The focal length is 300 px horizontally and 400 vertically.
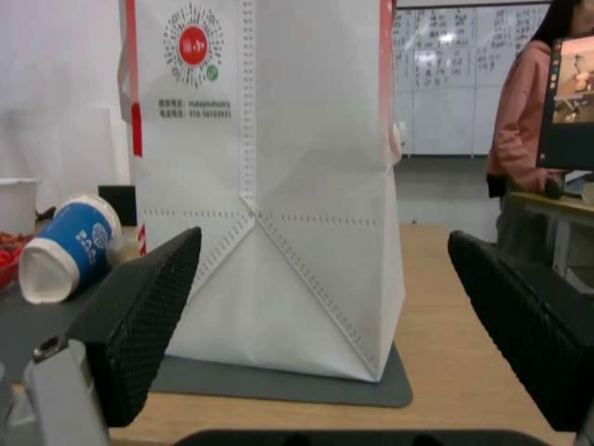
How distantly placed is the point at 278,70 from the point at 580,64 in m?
1.291

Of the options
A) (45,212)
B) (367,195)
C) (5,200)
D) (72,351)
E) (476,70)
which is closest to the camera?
(72,351)

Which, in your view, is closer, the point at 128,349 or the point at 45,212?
the point at 128,349

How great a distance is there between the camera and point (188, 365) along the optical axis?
0.240m

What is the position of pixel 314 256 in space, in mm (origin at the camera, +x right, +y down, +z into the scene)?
(11, 18, 222)

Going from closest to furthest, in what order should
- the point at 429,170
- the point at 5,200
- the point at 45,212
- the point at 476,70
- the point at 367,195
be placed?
the point at 367,195
the point at 5,200
the point at 45,212
the point at 476,70
the point at 429,170

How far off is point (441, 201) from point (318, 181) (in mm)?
2946

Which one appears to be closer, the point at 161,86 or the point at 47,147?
the point at 161,86

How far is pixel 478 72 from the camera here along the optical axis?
2327 mm

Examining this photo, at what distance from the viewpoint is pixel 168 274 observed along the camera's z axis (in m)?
0.093

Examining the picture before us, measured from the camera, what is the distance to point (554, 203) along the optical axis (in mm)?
1087

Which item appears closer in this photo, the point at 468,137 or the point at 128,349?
the point at 128,349

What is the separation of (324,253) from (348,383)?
0.074m

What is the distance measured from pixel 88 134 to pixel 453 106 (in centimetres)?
243.5

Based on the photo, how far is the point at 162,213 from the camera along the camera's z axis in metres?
0.241

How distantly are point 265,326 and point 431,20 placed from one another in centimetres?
262.3

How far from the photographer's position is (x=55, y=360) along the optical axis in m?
0.061

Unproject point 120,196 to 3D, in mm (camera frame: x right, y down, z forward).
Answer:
(-444, -51, 744)

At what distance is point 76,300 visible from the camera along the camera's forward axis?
1.158 ft

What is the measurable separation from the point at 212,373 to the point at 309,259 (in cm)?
10.0

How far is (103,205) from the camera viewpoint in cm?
43.2

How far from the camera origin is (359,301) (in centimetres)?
21.7

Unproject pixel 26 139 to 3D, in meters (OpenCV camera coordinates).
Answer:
(-0.788, -0.181, 0.857)
